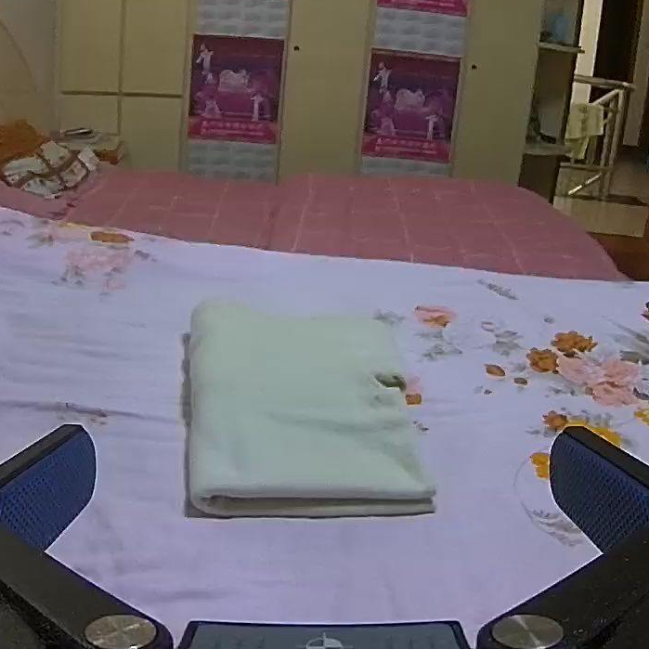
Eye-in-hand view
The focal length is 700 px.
[INFO] pink checked bed position in the image: 372,210
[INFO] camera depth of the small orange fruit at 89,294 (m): not visible
